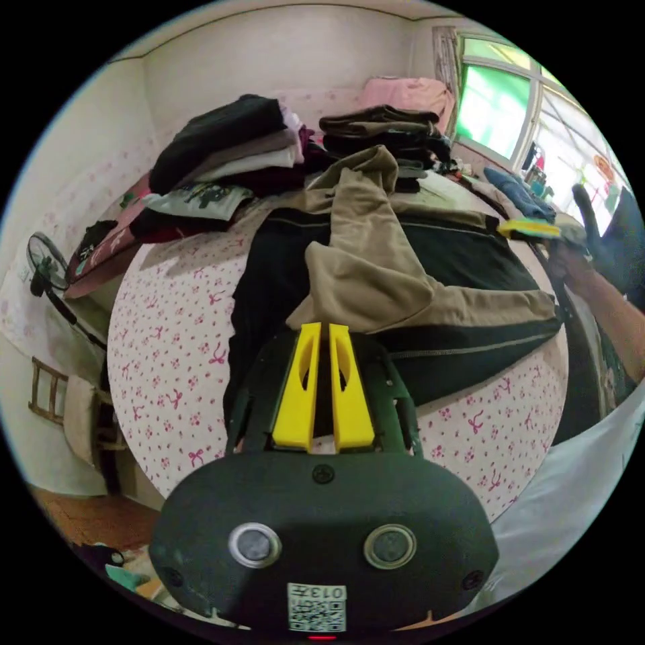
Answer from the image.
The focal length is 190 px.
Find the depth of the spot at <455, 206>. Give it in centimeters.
Approximately 47.3 centimeters.
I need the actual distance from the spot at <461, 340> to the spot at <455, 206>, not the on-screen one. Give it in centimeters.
Roughly 54.1 centimeters.
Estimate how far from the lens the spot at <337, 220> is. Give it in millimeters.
Close to 346 millimeters.
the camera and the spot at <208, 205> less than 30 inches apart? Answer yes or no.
Yes.
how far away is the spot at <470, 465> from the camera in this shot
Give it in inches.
It's 6.6 inches away.
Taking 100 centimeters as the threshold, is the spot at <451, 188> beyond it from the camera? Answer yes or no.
No.
